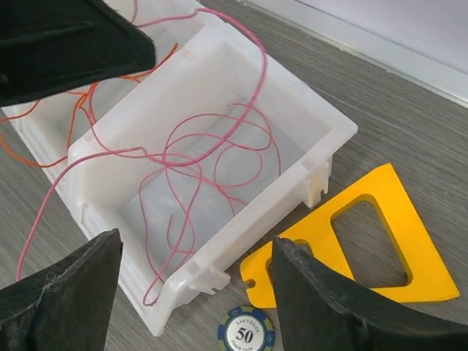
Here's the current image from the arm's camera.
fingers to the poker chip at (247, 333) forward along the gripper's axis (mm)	23
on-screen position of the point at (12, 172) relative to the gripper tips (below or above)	above
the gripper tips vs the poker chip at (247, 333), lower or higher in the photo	higher
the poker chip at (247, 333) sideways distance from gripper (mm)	35 right
